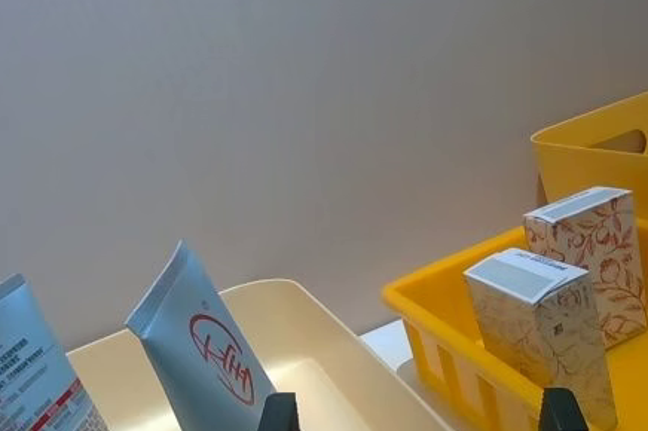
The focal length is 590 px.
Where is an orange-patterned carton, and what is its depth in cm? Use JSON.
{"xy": [587, 229], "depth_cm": 35.9}
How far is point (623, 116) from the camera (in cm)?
54.2
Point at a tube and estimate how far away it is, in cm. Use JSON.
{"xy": [9, 407], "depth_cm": 22.6}
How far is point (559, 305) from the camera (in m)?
0.28
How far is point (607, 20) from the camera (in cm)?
51.2
